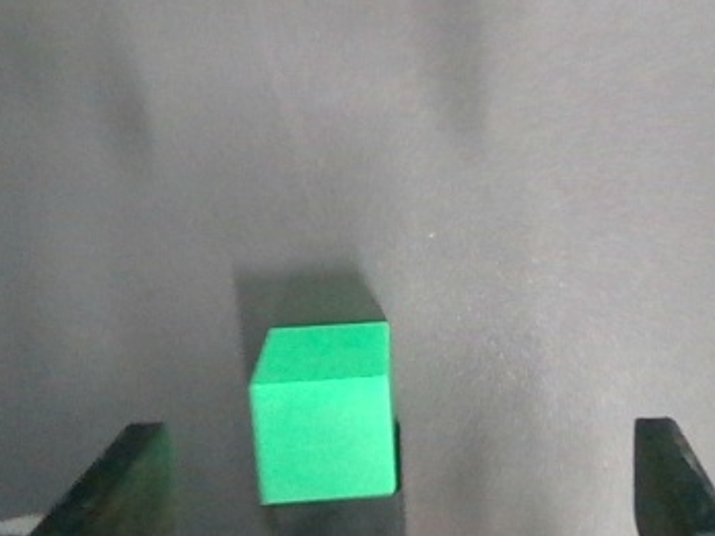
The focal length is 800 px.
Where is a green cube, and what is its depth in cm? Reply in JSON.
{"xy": [322, 384], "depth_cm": 19.8}
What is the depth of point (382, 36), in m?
0.221
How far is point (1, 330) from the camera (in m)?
0.229
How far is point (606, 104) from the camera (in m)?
0.232
